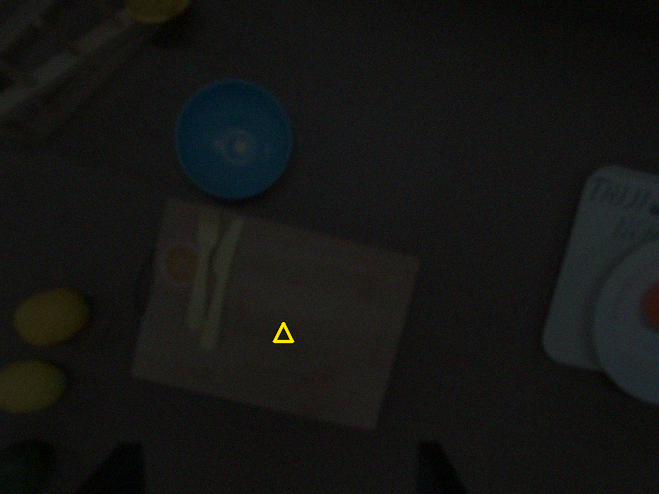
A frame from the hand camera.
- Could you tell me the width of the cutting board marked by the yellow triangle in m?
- 0.32 metres, roughly.
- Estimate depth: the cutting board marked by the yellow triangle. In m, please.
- It's about 0.60 metres away.
